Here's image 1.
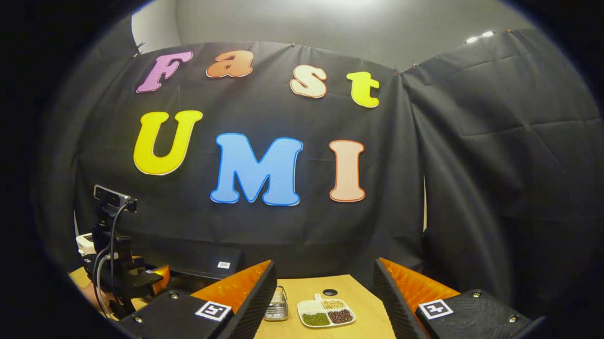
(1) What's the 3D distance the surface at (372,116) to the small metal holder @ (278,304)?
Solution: They're about 95.1 cm apart.
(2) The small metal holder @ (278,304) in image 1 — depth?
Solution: I'd estimate 36.7 cm.
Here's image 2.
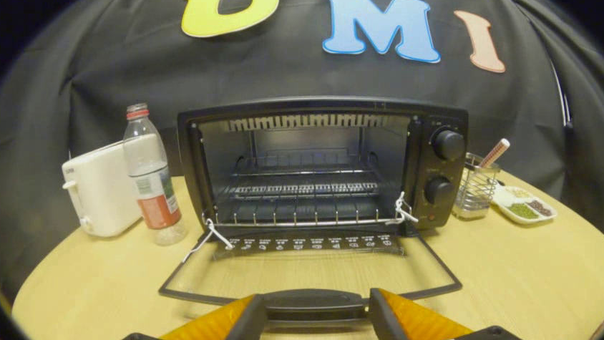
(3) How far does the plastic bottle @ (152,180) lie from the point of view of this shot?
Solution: I'd estimate 27.5 cm.
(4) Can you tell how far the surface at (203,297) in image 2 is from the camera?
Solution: The surface at (203,297) in image 2 sits about 19.0 cm away.
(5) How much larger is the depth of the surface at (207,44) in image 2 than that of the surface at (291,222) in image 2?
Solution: Estimated 20.2 cm.
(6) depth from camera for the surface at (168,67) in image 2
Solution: 51.6 cm, roughly.
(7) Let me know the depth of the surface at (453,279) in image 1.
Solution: 49.6 cm or so.
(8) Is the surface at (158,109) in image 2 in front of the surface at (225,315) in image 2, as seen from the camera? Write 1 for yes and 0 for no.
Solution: 0
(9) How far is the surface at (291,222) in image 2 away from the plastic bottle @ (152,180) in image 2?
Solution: Roughly 21.0 cm in a straight line.
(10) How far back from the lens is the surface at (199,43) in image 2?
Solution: Roughly 50.1 cm from the viewpoint.
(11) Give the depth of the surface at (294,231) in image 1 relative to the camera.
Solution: Depth: 68.3 cm.
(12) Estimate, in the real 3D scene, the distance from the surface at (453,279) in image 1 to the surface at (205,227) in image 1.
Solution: Around 105.0 cm.
